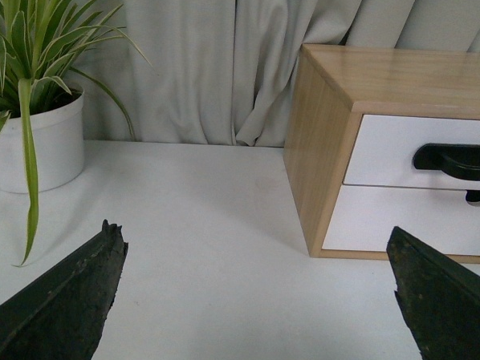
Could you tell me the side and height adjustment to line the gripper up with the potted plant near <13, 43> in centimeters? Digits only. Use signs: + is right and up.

[-25, 2]

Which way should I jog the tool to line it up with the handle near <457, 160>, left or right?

right

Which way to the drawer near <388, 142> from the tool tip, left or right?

right

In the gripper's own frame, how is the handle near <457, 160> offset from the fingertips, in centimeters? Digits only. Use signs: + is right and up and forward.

[21, -7, 19]

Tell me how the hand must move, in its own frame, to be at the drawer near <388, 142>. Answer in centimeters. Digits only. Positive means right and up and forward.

[15, -6, 21]

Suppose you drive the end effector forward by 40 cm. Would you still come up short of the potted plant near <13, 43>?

no

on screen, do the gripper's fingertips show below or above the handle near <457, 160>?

below

